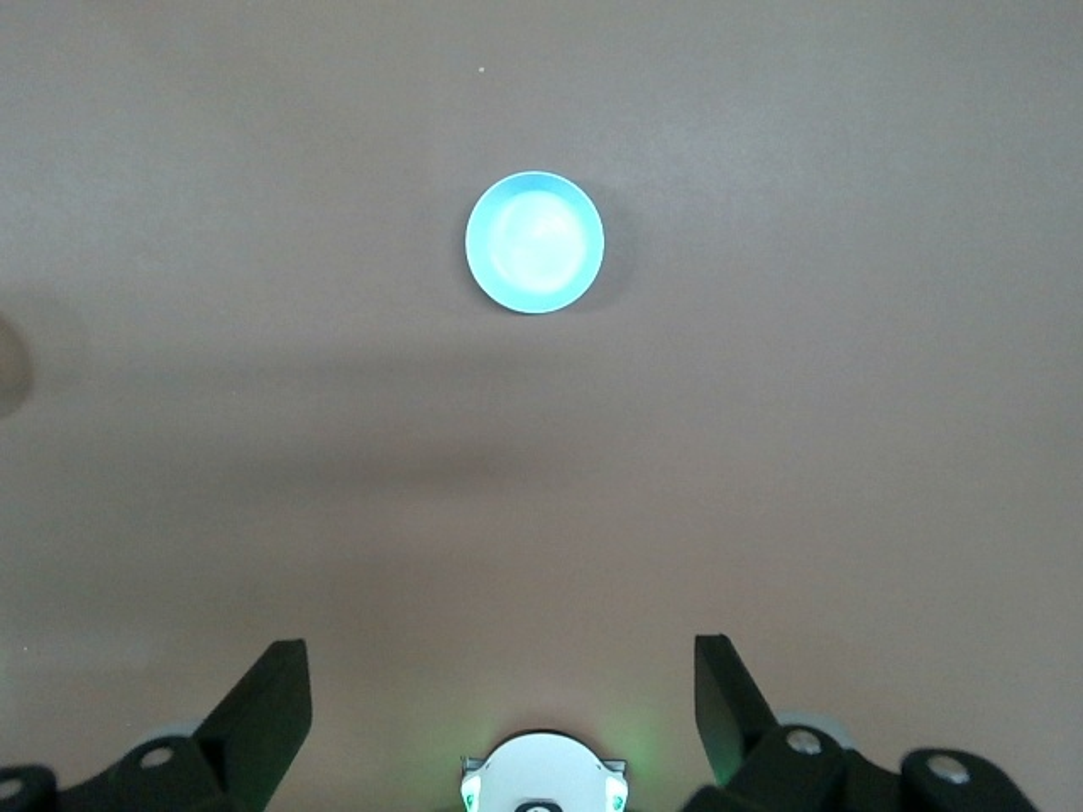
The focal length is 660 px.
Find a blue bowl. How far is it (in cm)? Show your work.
Pixel: (535, 241)
Edges: (534, 171), (534, 312)
Size in the image = 312 - 171 = 141 px
Physical size ≈ 12.2 cm
Distance = focal length · physical size / size in the image = 660 · 12.2 / 141 = 57.1 cm
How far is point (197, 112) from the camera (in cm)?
59.2
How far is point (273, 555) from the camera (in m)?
0.705
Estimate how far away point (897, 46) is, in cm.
54.9
